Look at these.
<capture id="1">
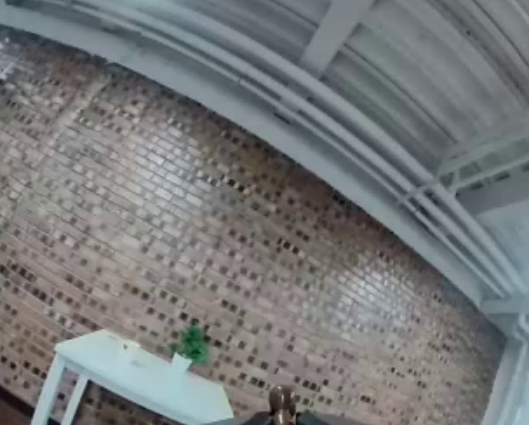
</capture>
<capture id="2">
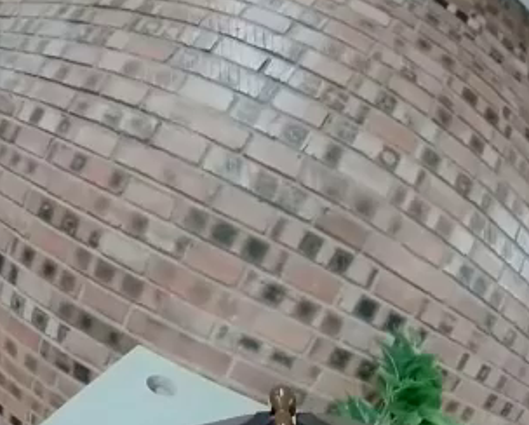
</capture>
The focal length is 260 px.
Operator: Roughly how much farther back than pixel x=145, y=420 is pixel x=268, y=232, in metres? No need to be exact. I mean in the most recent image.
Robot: 0.2 m
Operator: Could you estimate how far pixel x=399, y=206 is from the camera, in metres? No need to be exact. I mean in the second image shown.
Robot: 0.5 m
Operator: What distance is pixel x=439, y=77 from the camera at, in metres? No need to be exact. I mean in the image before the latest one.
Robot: 1.6 m
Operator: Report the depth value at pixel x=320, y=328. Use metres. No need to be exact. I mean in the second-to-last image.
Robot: 1.7 m
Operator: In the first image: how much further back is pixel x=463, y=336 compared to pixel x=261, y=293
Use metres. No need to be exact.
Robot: 0.4 m
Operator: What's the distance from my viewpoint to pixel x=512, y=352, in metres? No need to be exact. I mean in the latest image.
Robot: 0.5 m
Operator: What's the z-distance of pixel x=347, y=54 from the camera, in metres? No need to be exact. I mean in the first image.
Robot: 1.8 m
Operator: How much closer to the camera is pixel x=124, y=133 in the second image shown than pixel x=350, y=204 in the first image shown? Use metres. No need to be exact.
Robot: 1.5 m
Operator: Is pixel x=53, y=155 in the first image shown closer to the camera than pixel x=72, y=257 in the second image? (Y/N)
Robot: N
